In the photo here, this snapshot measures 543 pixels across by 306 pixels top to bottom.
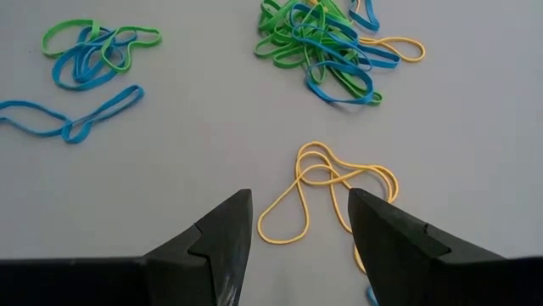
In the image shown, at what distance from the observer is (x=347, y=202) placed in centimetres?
21.5

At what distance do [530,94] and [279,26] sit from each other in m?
0.25

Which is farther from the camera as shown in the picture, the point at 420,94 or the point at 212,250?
the point at 420,94

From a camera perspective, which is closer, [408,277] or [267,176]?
[408,277]

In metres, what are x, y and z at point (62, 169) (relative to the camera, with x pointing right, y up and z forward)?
(-0.180, -0.013, 0.229)

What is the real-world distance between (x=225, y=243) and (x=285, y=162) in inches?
6.52

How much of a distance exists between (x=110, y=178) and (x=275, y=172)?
0.14 meters

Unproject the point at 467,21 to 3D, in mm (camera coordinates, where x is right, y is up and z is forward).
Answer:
(211, 146, 299)

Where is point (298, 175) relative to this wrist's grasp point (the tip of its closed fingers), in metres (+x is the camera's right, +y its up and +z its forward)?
(0.007, 0.002, 0.113)

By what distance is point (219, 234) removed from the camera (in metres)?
0.07

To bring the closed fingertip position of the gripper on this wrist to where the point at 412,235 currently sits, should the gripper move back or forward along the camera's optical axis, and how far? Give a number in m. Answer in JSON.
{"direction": "back", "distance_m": 0.041}

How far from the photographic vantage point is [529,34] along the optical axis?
29.0 centimetres

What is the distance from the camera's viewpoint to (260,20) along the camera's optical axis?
0.971 ft

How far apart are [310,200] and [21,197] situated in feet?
0.76

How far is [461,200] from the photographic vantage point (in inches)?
8.49

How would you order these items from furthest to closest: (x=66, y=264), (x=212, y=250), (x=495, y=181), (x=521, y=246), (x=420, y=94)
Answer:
1. (x=420, y=94)
2. (x=495, y=181)
3. (x=521, y=246)
4. (x=212, y=250)
5. (x=66, y=264)

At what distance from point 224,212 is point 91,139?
221mm

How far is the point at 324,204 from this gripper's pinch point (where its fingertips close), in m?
0.11

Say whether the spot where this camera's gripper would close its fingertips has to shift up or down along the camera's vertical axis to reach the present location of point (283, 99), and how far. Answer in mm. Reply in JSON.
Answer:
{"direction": "up", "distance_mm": 70}

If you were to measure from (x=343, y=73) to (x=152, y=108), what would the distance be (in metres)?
0.18

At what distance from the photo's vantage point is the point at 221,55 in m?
0.28

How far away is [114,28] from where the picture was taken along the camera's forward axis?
30.0 cm

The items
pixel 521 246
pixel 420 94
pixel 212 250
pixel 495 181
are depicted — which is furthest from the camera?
pixel 420 94

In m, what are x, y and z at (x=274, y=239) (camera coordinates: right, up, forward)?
(-0.001, -0.063, 0.204)

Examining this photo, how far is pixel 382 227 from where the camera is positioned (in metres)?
0.08

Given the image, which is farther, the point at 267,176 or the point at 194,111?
the point at 194,111

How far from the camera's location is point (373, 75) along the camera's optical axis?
0.27 m
